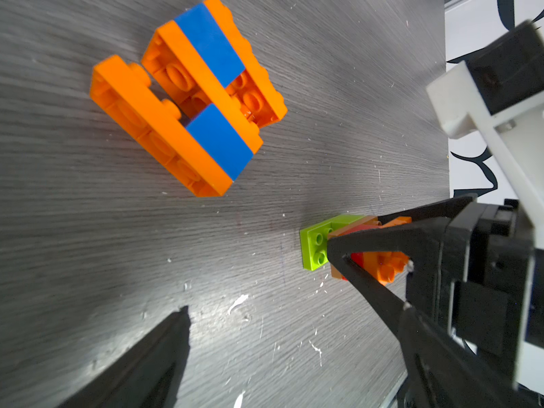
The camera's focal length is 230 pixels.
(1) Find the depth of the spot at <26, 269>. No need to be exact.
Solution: 10 centimeters
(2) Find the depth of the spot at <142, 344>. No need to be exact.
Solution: 8 centimeters
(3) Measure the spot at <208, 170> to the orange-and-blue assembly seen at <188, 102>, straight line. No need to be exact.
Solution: 4 centimeters
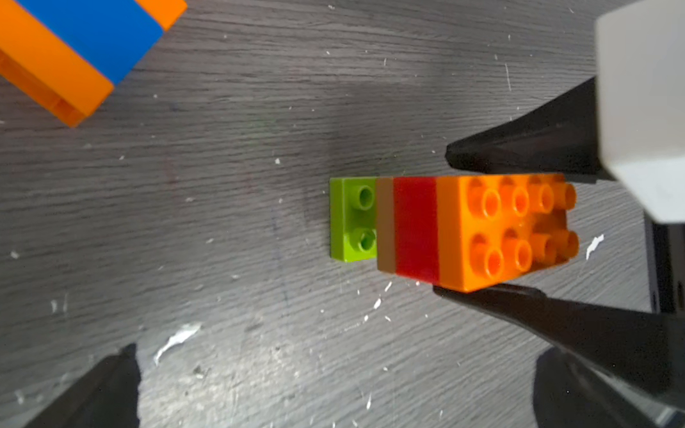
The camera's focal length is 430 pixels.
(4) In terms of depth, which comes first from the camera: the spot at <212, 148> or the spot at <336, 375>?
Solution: the spot at <212, 148>
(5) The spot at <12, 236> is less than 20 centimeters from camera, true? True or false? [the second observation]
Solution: true
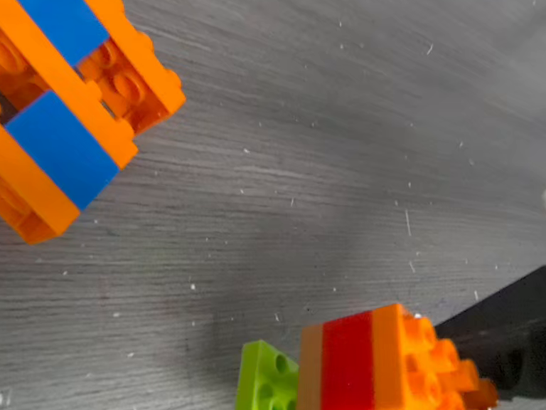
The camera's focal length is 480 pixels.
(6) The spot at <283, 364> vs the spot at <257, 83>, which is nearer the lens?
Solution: the spot at <283, 364>
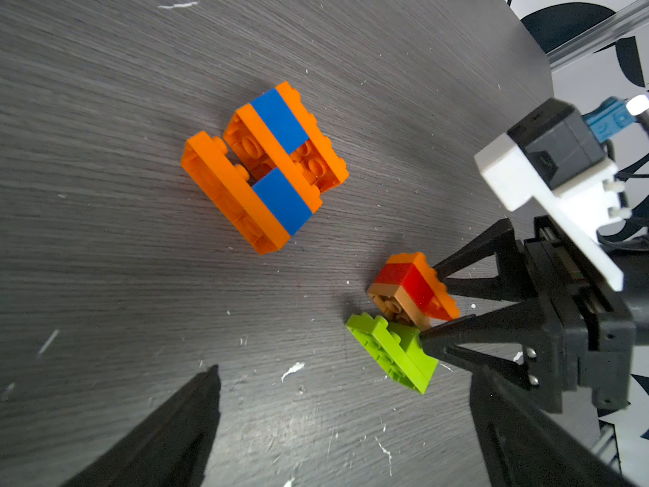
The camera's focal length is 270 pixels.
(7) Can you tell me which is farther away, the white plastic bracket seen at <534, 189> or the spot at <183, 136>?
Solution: the spot at <183, 136>
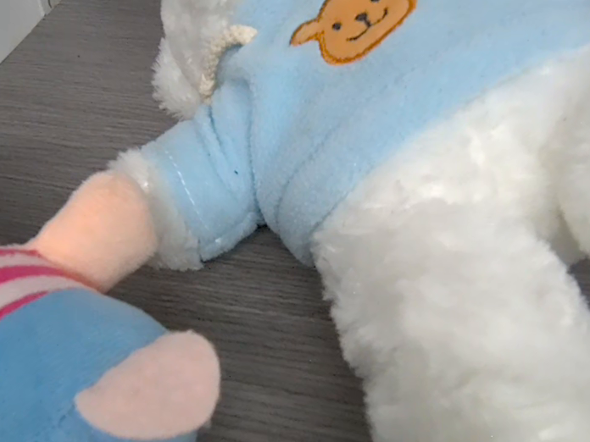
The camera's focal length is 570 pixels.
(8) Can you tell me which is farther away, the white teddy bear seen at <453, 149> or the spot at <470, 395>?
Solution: the white teddy bear seen at <453, 149>
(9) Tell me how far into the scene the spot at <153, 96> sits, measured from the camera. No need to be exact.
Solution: 30 centimeters
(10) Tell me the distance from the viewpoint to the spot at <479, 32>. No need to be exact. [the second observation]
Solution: 25 centimeters
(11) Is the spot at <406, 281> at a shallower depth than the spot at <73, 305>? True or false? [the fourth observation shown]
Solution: false
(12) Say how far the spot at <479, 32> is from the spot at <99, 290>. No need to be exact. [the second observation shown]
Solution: 23 centimeters
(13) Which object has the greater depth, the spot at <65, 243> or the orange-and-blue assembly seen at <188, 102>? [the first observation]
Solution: the orange-and-blue assembly seen at <188, 102>
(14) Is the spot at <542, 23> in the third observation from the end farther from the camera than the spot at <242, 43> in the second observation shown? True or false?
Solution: true
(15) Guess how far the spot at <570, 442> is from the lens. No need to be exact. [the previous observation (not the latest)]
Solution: 6 centimeters
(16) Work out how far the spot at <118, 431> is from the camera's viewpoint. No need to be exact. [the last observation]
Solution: 10 centimeters
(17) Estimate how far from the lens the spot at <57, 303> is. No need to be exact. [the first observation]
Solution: 10 centimeters
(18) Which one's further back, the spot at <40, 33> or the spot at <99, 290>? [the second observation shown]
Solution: the spot at <99, 290>
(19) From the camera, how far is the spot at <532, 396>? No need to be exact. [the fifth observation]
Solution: 11 centimeters
